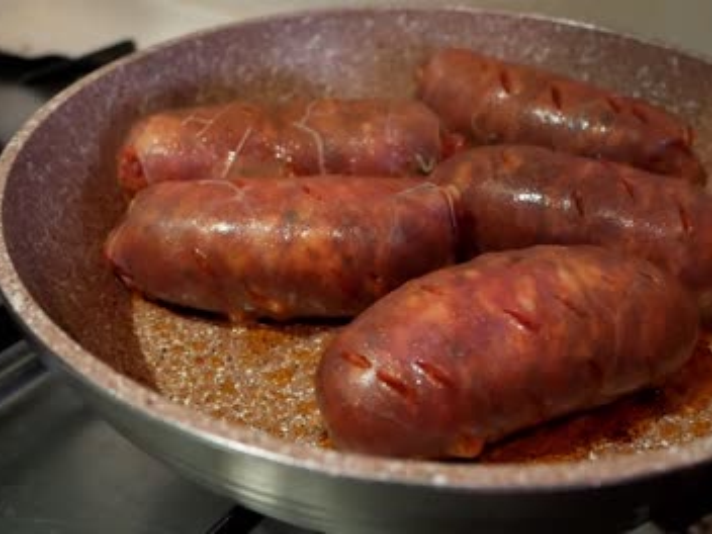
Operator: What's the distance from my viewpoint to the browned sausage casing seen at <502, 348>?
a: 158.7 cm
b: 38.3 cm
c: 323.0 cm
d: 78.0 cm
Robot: b
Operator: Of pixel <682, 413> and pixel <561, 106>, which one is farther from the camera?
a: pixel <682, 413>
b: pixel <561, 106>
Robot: b
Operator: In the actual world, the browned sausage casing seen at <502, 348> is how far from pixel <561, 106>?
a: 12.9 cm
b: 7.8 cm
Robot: a
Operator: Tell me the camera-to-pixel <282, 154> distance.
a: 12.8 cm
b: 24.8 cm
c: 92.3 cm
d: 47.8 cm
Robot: d
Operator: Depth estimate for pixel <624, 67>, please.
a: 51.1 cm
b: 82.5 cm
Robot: a
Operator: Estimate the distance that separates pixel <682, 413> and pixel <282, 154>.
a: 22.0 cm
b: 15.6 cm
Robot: b
